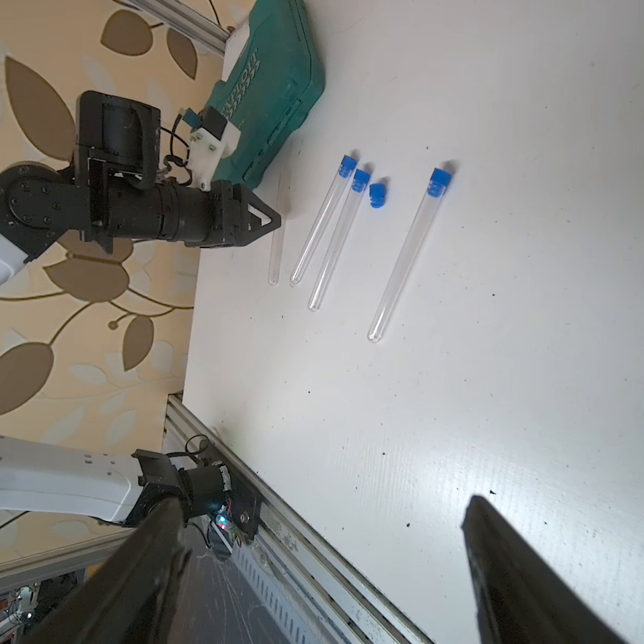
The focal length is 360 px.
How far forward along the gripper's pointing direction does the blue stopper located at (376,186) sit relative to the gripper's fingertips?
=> 12.6 inches.
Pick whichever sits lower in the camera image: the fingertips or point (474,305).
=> The fingertips.
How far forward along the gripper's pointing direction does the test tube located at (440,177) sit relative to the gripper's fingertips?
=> 10.4 inches.
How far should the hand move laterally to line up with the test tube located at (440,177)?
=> Right: 4.1 inches.
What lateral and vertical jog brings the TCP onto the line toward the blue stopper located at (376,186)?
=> Right: 2.3 inches; up: 1.3 inches.
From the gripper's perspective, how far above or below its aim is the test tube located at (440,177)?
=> Up: 1.9 inches.
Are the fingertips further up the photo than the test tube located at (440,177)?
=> No.
